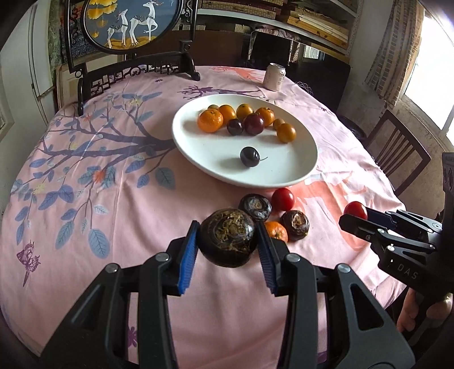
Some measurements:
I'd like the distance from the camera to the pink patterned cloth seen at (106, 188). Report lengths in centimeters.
20.4
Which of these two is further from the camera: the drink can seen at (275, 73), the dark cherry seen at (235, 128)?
drink can
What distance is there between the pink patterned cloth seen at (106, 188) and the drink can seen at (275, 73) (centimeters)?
55.1
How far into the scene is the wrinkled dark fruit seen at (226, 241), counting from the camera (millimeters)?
100
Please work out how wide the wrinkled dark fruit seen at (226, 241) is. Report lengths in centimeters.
3.6
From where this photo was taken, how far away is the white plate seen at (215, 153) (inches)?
10.6
